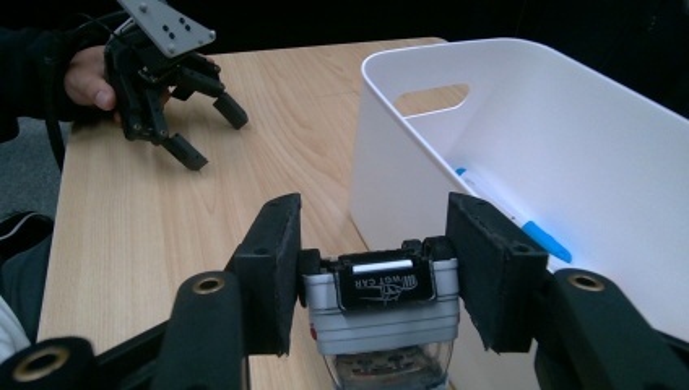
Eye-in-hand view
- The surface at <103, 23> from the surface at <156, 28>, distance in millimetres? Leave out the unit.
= 61
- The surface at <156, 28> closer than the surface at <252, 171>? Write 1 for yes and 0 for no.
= 1
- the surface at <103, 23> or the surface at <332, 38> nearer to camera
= surface at <103, 23>
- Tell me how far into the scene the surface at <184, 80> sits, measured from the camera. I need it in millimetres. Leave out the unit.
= 361
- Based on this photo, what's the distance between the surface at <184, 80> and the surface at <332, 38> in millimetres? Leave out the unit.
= 797
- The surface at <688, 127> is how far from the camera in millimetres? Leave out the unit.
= 223
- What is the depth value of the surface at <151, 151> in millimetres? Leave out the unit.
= 370
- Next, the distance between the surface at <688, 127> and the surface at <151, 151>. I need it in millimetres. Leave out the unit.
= 445
